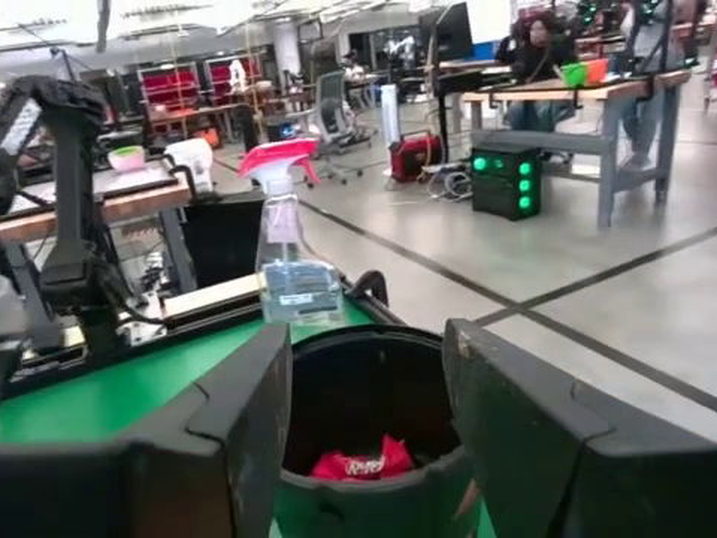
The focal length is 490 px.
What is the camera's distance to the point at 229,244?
249.4cm

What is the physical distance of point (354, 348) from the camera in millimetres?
416

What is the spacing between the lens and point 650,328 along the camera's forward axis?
2.102m

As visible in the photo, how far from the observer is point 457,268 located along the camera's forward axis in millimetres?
2861

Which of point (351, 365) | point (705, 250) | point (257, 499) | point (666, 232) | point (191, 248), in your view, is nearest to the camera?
point (257, 499)

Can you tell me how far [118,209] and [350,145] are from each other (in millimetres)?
3889

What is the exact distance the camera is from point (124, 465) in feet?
0.115

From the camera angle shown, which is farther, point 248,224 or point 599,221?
point 599,221

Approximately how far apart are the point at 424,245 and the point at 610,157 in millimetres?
1226

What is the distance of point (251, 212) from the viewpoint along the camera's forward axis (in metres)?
2.515

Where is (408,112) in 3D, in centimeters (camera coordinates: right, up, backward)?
(53.8, 172.2, -539.0)

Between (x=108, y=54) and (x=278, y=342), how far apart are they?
211.96 inches

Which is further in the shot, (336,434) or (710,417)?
(710,417)

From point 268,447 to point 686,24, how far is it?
13.377ft

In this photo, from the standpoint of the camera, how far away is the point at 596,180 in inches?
134.81

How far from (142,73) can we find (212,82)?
0.695m

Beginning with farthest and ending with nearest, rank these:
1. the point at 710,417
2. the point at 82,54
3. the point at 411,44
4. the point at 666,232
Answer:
the point at 411,44, the point at 82,54, the point at 666,232, the point at 710,417

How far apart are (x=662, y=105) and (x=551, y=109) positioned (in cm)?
65.1

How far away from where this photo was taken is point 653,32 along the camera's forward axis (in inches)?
123.93

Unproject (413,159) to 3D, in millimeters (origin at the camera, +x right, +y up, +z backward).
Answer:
(493, 1020, -4549)

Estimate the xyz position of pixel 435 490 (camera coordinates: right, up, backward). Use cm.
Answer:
(4.1, -12.0, -26.7)

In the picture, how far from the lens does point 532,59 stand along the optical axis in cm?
365.1
